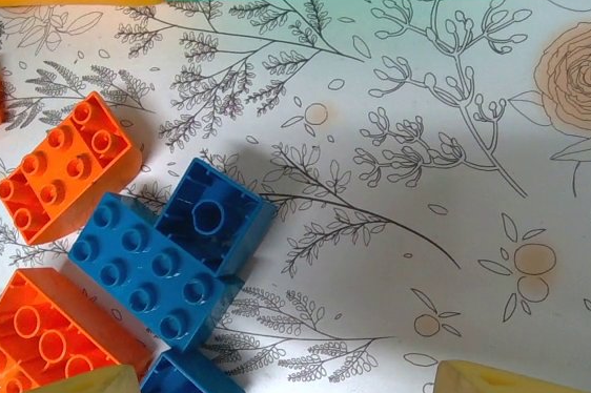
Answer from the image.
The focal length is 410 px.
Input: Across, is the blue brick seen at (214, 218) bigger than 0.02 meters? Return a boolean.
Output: True
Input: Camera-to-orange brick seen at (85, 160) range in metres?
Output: ~0.164 meters.
